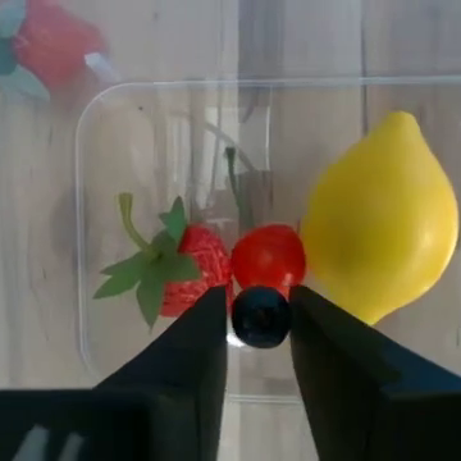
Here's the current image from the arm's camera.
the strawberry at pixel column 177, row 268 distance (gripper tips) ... 4.2 cm
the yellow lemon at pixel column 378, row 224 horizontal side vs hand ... Right
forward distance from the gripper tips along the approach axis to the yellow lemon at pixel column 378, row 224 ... 1.7 cm
